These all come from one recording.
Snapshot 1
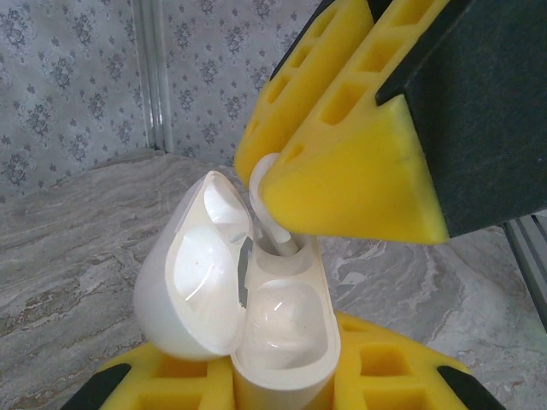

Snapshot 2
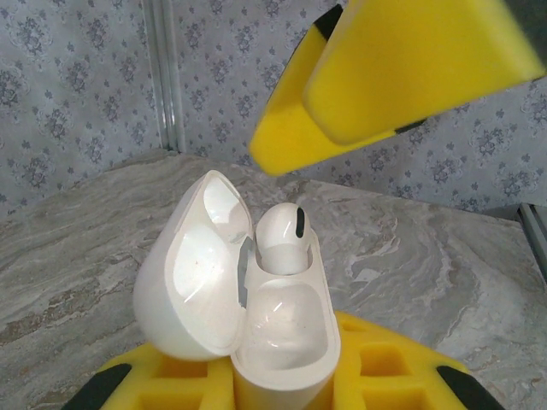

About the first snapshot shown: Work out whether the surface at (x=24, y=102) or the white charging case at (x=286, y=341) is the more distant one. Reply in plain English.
Farther: the surface at (x=24, y=102)
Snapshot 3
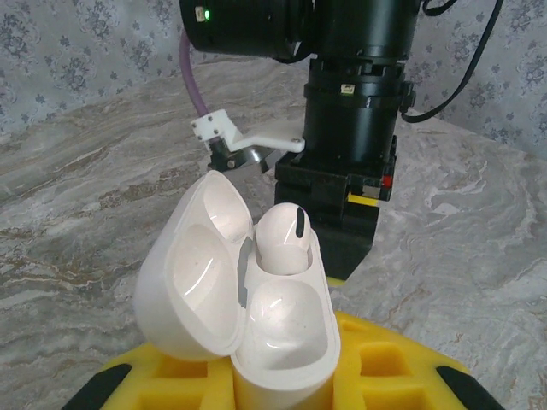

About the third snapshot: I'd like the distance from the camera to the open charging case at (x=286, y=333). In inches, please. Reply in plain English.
About 2.6 in from the camera.
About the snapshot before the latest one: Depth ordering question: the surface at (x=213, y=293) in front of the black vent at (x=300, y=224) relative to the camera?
Yes.
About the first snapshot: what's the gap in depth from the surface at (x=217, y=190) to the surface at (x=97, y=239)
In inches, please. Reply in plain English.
The surface at (x=97, y=239) is 13.1 in farther back.
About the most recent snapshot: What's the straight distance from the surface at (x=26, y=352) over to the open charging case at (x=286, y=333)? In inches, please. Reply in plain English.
About 10.6 in.
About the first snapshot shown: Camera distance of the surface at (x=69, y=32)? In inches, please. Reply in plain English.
About 21.5 in from the camera.
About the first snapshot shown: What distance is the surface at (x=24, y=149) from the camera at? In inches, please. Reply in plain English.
20.5 in.
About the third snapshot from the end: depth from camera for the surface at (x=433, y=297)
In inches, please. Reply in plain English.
Looks like 14.9 in.
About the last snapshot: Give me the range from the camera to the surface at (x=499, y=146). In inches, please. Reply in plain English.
The depth is 20.7 in.
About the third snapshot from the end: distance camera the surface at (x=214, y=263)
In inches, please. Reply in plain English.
The depth is 2.8 in.
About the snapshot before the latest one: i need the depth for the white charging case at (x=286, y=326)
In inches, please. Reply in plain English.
It's 2.7 in away.
